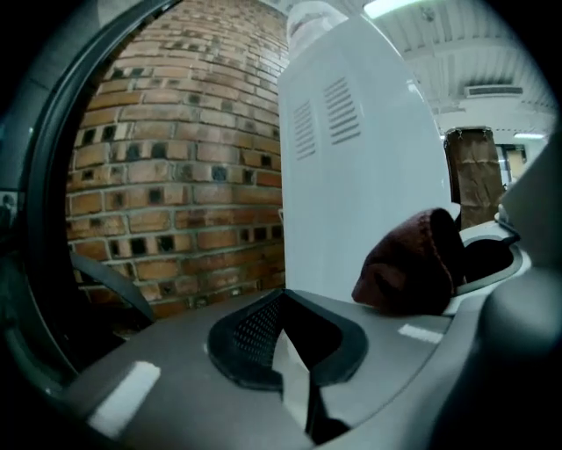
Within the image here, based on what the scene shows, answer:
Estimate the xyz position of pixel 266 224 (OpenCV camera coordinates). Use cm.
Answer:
(-4.4, -0.1, 43.8)

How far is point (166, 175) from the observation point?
0.861 ft

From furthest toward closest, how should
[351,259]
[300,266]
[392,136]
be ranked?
[300,266]
[351,259]
[392,136]

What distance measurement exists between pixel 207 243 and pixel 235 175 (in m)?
0.212

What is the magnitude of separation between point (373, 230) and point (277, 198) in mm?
351

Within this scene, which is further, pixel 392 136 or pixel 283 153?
pixel 283 153

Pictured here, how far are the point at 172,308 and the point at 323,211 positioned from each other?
1.481ft

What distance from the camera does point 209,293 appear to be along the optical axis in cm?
33.4

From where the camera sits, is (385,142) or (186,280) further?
(186,280)

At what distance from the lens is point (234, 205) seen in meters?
0.374

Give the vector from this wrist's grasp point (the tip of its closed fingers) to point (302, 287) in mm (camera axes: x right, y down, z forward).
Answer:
(39, 77, 148)

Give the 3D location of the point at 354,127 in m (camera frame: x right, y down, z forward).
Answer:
(0.103, -0.136, 0.146)

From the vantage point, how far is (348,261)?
0.175 metres

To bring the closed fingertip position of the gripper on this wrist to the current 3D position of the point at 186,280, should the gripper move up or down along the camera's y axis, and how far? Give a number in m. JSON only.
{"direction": "down", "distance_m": 0.098}

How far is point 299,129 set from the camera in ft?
0.751

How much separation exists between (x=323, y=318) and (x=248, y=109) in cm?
56.3

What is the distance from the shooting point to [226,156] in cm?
34.9

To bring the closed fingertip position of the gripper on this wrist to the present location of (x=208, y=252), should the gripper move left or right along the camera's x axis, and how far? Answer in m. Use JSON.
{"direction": "left", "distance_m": 0.203}

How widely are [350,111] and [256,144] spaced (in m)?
0.329

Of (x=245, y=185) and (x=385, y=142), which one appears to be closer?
(x=385, y=142)

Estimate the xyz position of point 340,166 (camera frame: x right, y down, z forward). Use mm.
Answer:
(87, -84, 174)

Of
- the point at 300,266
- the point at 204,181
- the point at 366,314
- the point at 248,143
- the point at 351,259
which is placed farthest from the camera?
the point at 248,143

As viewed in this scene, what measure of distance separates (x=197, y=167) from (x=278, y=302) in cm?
37.3

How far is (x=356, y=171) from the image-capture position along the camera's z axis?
0.510 feet

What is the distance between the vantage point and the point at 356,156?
0.501ft

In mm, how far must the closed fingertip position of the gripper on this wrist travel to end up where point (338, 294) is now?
131

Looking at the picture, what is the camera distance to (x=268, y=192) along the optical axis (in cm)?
43.5
